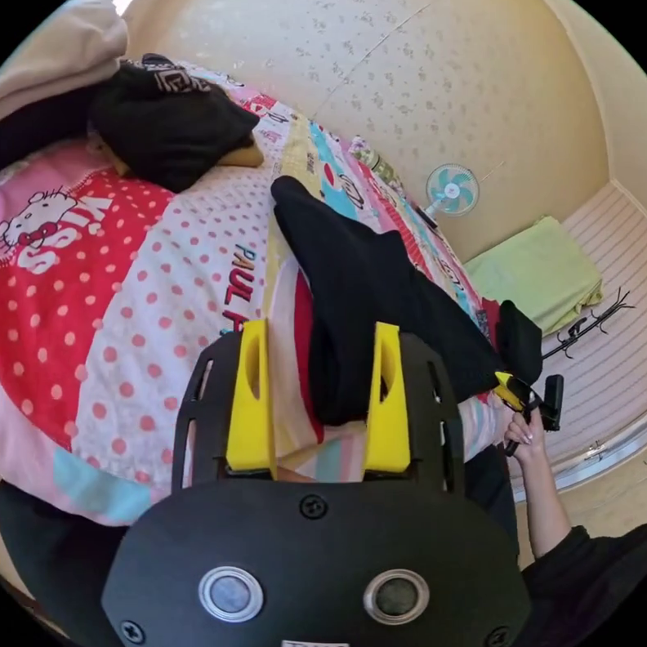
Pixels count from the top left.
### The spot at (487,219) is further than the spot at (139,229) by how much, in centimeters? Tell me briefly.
That's about 162.9 cm.

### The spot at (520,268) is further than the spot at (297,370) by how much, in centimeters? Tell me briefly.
That's about 158.1 cm.

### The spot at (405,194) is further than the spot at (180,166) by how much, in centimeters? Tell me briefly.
That's about 125.7 cm.

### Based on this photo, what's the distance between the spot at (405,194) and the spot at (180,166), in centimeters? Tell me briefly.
Just about 165.0 cm.

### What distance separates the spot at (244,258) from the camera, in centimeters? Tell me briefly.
Maybe 21.8 cm.

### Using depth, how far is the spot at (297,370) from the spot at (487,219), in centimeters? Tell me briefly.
That's roughly 251.6 cm.

